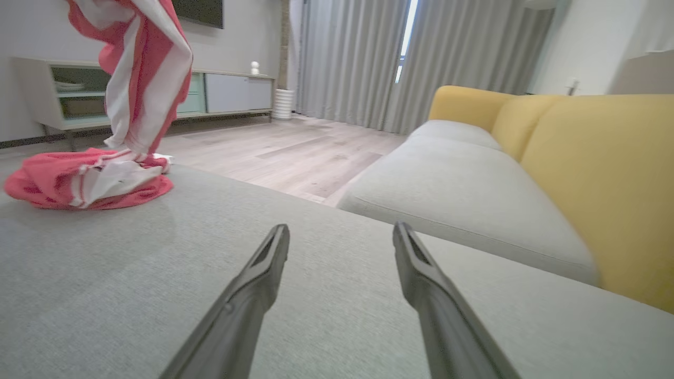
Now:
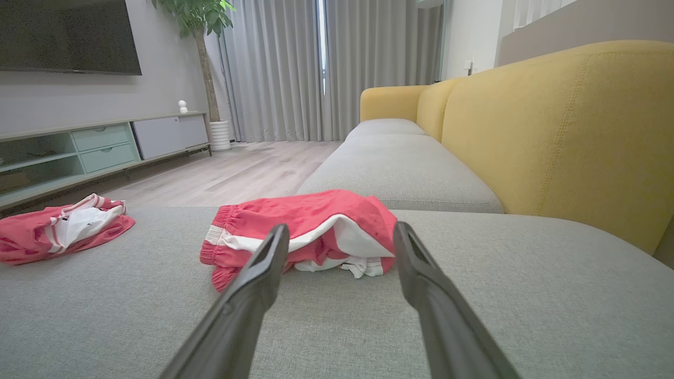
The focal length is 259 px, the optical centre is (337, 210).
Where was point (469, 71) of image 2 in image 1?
[571, 91]
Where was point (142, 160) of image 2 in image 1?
[206, 112]
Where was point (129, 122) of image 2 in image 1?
[202, 73]
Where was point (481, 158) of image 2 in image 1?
[578, 201]
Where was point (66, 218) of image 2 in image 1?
[101, 167]
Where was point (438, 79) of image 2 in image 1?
[528, 91]
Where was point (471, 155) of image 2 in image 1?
[563, 192]
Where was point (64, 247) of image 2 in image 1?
[87, 203]
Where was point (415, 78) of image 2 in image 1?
[501, 85]
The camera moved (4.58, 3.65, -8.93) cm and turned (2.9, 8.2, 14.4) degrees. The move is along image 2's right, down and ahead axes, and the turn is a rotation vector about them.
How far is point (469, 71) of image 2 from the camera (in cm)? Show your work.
In image 1: (571, 91)
Lens distortion: too large to triangulate
Estimated depth: about 201.9 cm
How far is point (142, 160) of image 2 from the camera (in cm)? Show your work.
In image 1: (206, 112)
Lens distortion: small
Corrected for the turn = (206, 112) rotated by (-2.9, -8.2, -14.4) degrees = (137, 161)
Parallax in x = 137 - 142 = -5 px, too small to triangulate
Estimated depth: about 216.1 cm
